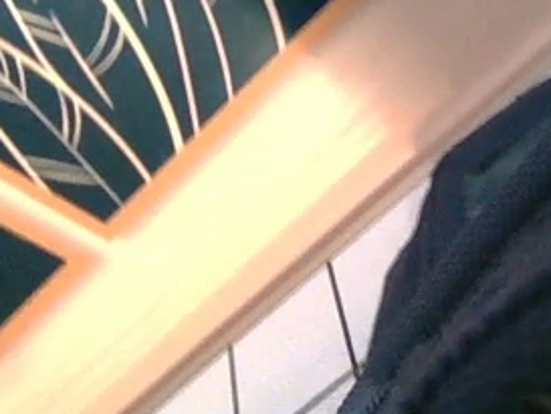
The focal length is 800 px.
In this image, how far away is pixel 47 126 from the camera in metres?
0.52

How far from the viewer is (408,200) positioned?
51.2 cm

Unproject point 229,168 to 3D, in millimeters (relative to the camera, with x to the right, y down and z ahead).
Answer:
(-29, -25, 539)

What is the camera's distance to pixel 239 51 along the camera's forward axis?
49.6cm

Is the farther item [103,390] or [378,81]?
[103,390]

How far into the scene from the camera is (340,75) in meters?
0.51

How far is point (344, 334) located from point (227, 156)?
5.51 inches

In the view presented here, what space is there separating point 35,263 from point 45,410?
0.472 ft

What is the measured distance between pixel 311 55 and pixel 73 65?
0.14 m

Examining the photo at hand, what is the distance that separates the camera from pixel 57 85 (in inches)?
19.79

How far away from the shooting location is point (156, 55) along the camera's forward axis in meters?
0.49

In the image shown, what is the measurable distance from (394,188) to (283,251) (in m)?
0.10

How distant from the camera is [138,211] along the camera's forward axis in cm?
55.5

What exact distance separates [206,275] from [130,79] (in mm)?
157

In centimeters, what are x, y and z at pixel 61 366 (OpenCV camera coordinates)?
(-15.9, 12.0, 62.9)

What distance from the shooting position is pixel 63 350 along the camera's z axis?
62.0 cm

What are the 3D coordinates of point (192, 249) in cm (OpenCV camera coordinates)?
(-5.6, 3.0, 57.5)

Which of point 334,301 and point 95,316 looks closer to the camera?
point 334,301

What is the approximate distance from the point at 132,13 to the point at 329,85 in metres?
0.12

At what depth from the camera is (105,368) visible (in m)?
0.63
